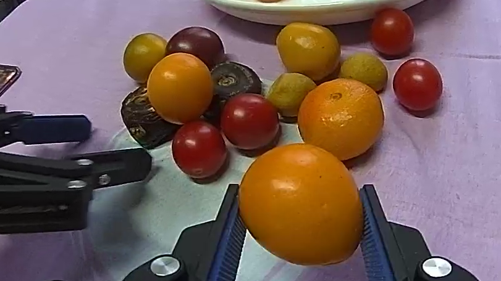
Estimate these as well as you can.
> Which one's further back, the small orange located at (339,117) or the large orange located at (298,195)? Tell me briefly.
The small orange is the more distant one.
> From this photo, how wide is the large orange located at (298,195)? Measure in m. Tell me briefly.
Around 0.035 m across.
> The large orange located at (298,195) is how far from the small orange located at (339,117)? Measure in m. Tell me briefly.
Roughly 0.087 m in a straight line.
